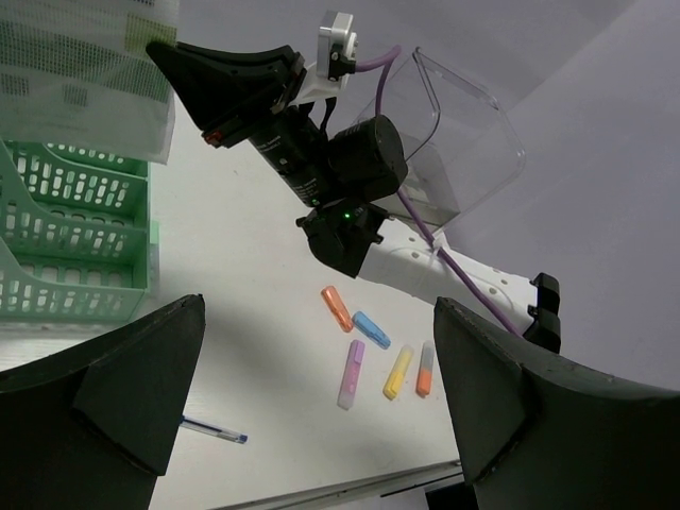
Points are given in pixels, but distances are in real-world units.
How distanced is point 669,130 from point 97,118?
3.057ft

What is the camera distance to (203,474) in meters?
0.479

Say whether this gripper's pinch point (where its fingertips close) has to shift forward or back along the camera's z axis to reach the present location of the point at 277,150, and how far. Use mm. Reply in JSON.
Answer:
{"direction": "forward", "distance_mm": 239}

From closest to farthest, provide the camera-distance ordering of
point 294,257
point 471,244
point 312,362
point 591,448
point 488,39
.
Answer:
point 591,448 < point 312,362 < point 294,257 < point 488,39 < point 471,244

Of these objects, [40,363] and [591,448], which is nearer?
[591,448]

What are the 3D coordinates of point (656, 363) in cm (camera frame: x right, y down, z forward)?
(58.2, 18.8, 74.0)

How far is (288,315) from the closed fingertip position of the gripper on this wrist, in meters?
0.527

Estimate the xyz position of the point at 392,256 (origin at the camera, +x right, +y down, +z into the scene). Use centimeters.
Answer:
(6.1, -0.2, 42.4)

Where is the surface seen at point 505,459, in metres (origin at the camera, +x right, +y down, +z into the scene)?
(0.036, 0.042, 0.086)

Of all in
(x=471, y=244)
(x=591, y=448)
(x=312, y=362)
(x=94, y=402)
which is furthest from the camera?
(x=471, y=244)

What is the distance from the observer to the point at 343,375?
0.668 metres

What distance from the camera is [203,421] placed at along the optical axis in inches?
20.11

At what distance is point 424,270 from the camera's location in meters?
0.422

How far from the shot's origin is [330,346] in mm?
685

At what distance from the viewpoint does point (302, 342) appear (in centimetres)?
65.5

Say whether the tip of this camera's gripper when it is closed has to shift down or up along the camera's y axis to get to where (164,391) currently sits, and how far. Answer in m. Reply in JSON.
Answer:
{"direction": "down", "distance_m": 0.020}

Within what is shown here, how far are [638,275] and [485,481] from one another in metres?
0.869

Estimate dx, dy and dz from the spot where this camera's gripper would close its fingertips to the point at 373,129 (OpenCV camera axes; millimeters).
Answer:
(42, -133, 223)

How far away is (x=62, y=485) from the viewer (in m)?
0.075

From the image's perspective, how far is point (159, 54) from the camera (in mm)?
352

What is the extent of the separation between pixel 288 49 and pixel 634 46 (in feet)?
2.731

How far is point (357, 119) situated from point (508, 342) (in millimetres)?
905

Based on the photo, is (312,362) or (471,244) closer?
(312,362)

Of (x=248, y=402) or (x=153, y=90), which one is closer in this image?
(x=153, y=90)

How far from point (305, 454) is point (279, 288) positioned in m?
0.253

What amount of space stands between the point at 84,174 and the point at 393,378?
0.551m

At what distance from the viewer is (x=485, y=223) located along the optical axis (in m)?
1.055
